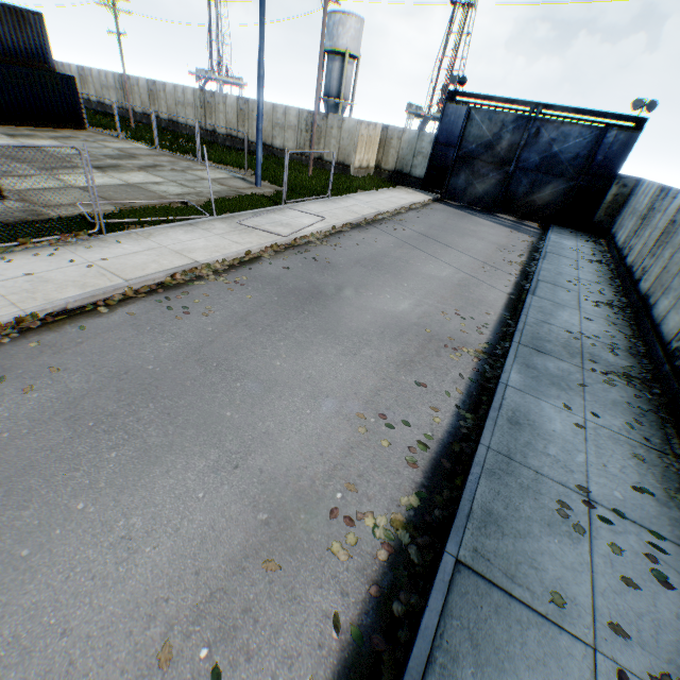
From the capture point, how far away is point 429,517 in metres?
4.23

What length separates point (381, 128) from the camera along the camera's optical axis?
25047mm

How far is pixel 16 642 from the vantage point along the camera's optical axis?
9.11ft

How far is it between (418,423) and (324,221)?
420 inches

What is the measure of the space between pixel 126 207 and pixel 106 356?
27.3ft

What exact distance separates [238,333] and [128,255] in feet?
13.7

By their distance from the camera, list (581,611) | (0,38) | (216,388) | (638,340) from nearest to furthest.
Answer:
(581,611) → (216,388) → (638,340) → (0,38)

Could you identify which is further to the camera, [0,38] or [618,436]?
[0,38]

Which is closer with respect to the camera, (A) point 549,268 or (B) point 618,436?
(B) point 618,436

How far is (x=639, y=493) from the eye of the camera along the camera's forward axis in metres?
4.82

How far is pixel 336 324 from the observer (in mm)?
7738

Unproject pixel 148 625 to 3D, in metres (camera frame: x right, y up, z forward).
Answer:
(-1.69, -2.51, 2.99)

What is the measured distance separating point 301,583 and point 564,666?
248cm

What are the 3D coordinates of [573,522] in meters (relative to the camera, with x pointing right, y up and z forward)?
(2.93, -2.29, 4.27)

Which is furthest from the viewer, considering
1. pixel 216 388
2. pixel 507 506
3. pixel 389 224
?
pixel 389 224

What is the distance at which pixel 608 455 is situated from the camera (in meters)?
5.36

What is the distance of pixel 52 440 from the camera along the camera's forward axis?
4293mm

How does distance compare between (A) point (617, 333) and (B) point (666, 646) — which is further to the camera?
(A) point (617, 333)

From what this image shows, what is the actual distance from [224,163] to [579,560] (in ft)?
81.2

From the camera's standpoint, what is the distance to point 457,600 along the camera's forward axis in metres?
3.35

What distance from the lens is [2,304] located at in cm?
610

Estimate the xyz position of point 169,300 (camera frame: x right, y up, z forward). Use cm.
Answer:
(-375, 88, 747)

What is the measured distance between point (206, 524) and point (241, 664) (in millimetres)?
1301
